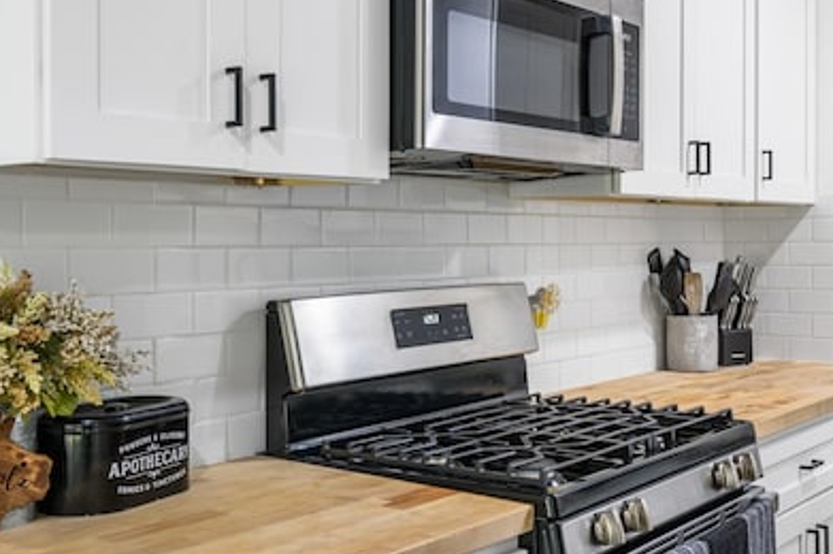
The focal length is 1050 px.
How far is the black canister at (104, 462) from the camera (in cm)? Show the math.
Endpoints: (37, 449), (191, 449)
Actual size ≈ 22.6 cm
Apparent size = 191 - 37 = 154 px
Depth = focal length × actual size / apparent size = 1050 × 22.6 / 154 = 154.1 cm
